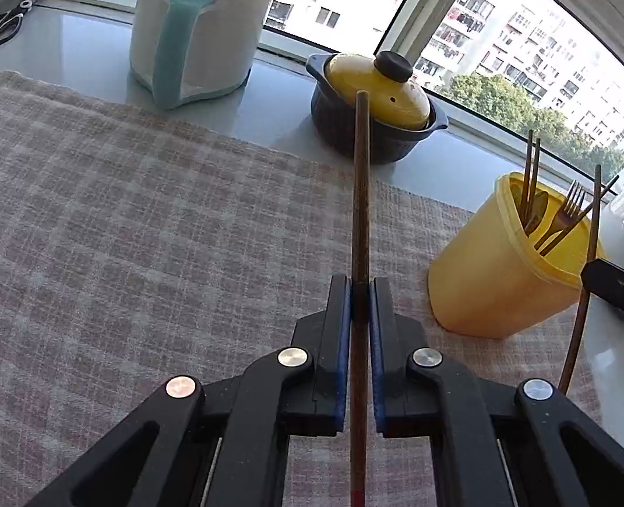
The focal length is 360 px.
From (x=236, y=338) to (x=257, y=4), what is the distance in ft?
1.111

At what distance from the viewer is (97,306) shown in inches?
9.55

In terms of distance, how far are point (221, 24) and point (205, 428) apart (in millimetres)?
367

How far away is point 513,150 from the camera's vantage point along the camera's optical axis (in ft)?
2.061

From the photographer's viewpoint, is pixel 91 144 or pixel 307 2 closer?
pixel 91 144

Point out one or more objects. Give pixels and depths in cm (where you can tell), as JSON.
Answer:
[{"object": "yellow-lidded pot", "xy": [379, 108], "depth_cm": 37.1}, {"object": "chopstick", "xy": [359, 236]}, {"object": "plaid cloth", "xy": [94, 236], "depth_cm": 26.8}]

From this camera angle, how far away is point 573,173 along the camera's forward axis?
68.4 cm

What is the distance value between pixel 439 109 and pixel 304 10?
275mm

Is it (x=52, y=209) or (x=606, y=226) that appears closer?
(x=52, y=209)

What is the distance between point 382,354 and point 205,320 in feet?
0.699

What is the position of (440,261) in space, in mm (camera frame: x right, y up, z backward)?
(132, -10, -358)

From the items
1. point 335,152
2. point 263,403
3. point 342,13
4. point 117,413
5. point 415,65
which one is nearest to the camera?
point 263,403

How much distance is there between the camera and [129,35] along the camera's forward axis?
42.2 cm

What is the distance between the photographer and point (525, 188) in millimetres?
283

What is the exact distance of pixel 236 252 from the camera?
31.4 cm

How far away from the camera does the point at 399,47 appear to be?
486mm

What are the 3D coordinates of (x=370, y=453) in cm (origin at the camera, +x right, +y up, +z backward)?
(4.1, -16.3, -25.4)

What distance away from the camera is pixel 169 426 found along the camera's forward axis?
0.206 ft
